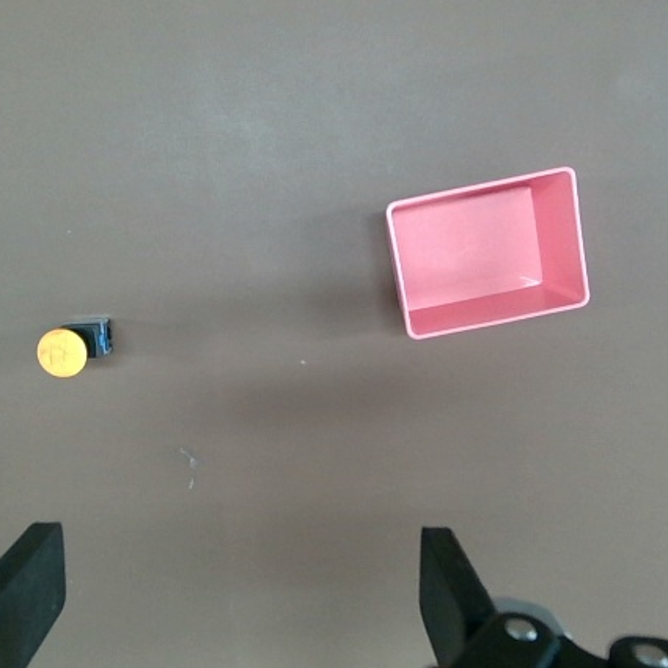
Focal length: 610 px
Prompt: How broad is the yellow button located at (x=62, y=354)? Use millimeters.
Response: I'd say 38 millimeters.

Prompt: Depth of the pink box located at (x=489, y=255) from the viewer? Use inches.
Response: That's 20.9 inches.

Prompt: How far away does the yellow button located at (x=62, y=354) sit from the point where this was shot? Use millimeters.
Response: It's 476 millimeters away.

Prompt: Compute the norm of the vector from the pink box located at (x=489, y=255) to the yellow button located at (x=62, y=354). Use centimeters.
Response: That's roughly 36.8 centimeters.

